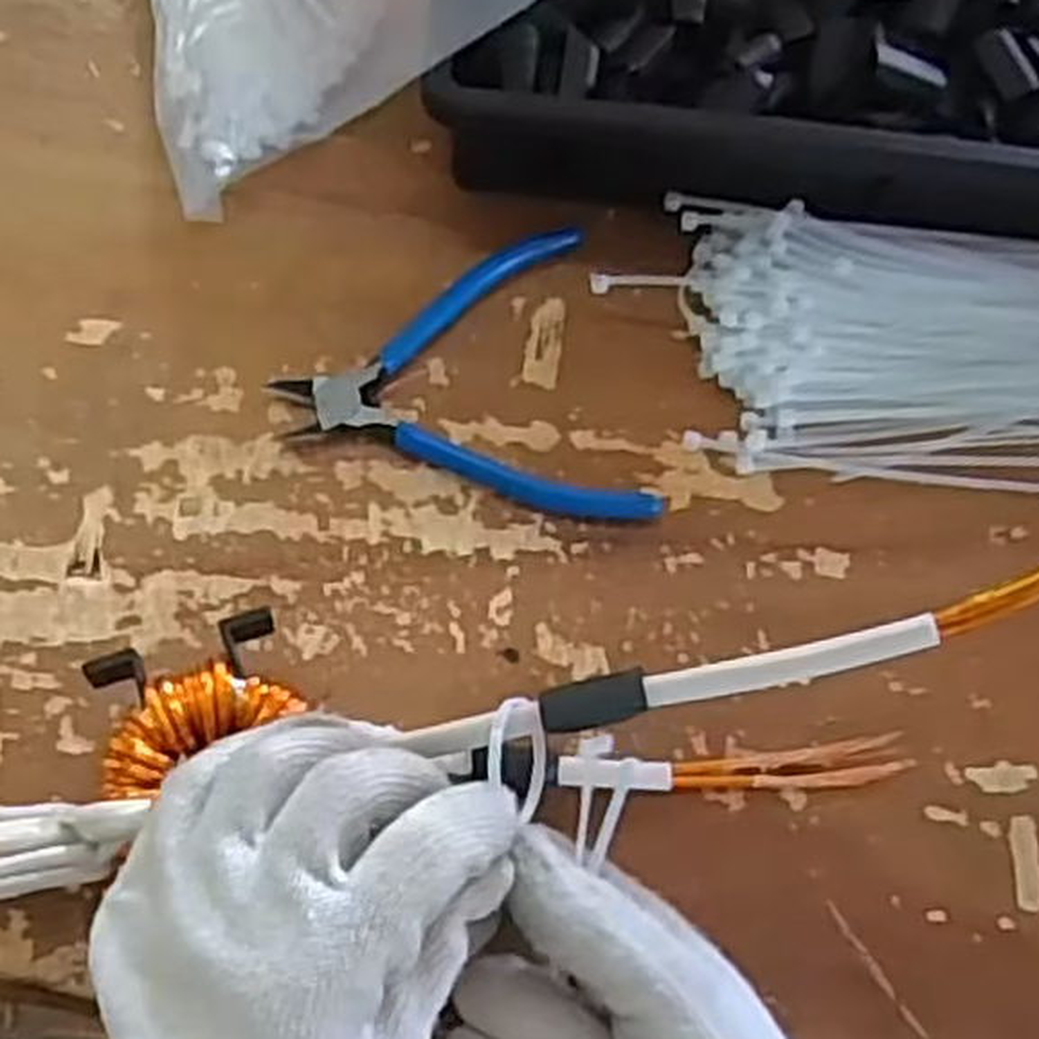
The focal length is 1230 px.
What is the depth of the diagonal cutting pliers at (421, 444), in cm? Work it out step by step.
Edge pixels: (271, 382), (665, 509)
Real size parallel to the image plane ≈ 16.0 cm
Apparent size = √((665 - 271)² + (509 - 382)²) = 414 px
Distance = focal length · real size / apparent size = 1230 · 16.0 / 414 = 47.5 cm
